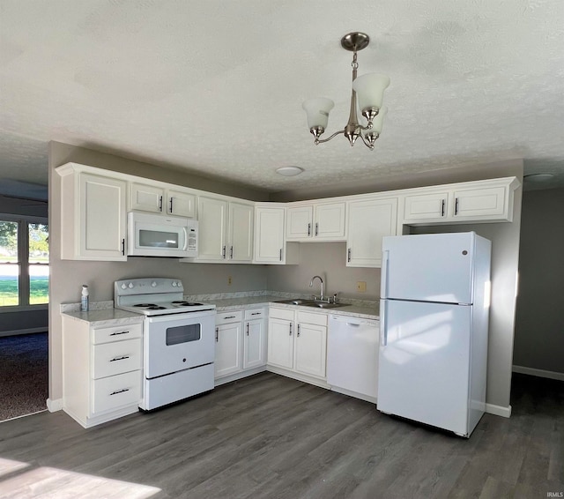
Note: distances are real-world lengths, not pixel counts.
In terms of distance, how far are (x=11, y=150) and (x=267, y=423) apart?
3542 millimetres

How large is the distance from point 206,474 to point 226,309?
1816 millimetres

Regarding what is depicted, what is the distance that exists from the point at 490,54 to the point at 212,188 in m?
3.46

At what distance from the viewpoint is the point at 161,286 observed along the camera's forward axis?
3895 millimetres

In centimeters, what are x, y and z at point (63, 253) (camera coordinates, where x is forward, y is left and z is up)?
(310, 192, -3)

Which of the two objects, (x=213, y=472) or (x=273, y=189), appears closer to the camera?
(x=213, y=472)

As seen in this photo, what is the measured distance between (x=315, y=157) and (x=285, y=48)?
1.82 metres

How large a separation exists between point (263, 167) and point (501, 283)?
2.67 m

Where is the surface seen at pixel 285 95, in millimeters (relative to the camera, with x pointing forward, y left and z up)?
(2131, -19, 930)

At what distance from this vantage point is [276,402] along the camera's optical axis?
3.51m

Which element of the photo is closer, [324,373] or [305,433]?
[305,433]

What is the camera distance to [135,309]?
3287 mm

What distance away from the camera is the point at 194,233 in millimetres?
3789

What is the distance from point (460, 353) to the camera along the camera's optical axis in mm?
2805

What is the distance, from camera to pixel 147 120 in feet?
8.46

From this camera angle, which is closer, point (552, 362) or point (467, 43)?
point (467, 43)

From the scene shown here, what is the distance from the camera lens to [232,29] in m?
1.54

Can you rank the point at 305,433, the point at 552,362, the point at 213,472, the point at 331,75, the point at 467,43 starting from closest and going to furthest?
the point at 467,43, the point at 331,75, the point at 213,472, the point at 305,433, the point at 552,362

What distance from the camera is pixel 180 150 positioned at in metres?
3.31

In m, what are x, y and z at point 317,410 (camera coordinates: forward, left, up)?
(3.36, -0.34, -1.53)

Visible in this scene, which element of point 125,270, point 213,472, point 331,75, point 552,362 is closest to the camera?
point 331,75

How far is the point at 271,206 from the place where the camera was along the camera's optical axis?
15.3ft

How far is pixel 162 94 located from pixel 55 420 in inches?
110
